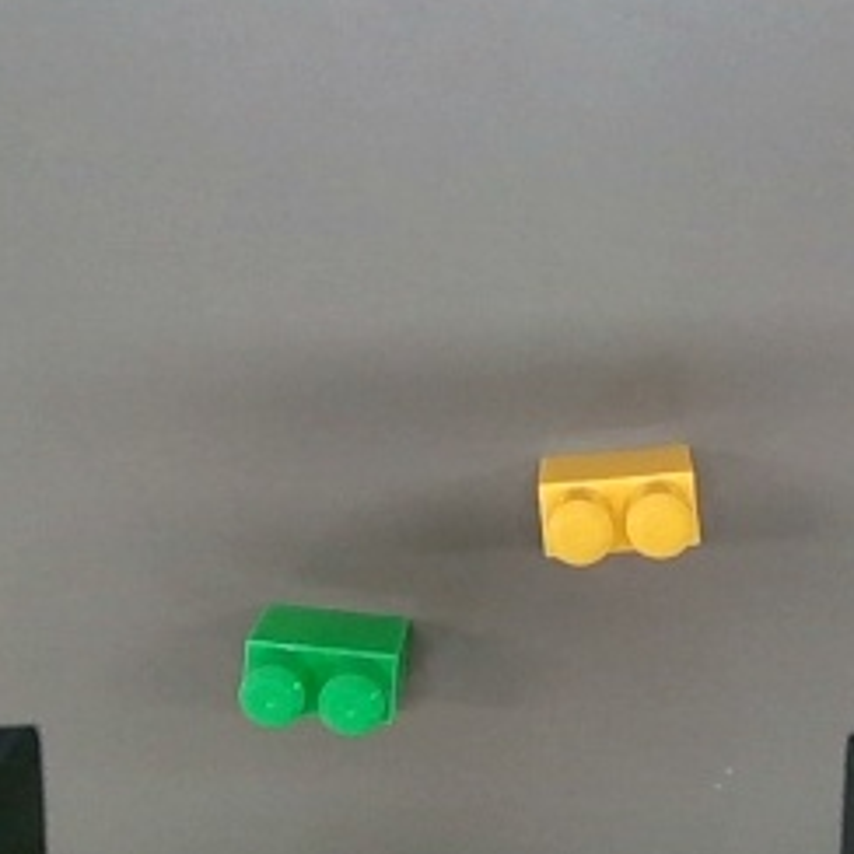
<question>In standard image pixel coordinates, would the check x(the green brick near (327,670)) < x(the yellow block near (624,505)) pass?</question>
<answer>Yes</answer>
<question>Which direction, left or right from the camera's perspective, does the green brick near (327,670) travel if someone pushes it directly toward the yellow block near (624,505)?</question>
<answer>Right</answer>
